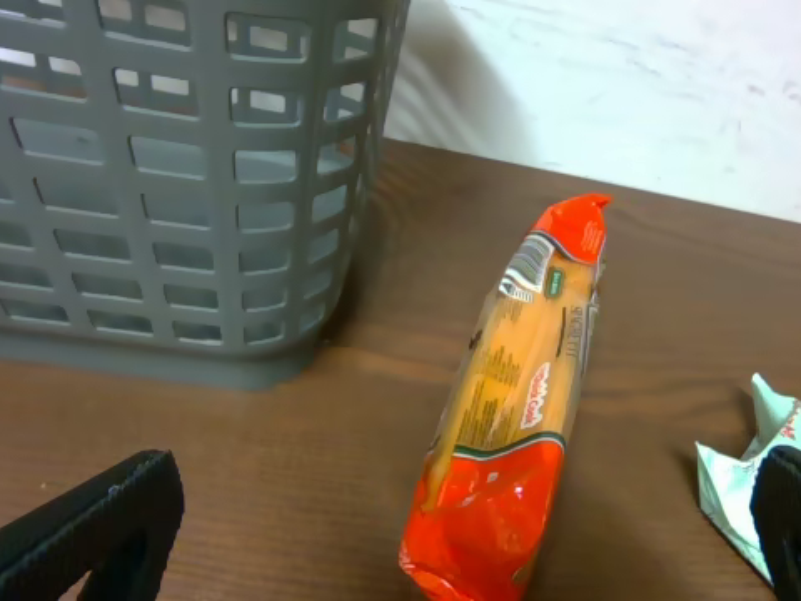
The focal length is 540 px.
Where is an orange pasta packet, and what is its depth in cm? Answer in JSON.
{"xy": [494, 459], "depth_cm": 22.7}
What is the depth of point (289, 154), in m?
0.22
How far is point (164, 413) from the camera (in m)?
0.27
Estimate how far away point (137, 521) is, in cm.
8.5
